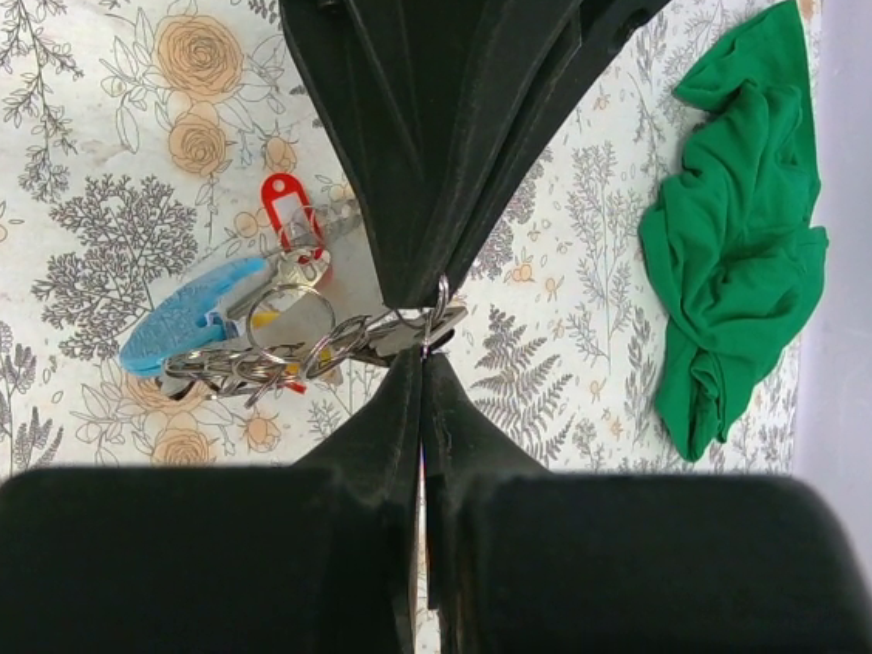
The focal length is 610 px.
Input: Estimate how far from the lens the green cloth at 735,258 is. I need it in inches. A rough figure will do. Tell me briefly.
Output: The depth is 18 in.
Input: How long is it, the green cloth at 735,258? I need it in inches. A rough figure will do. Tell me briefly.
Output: Probably 12 in.
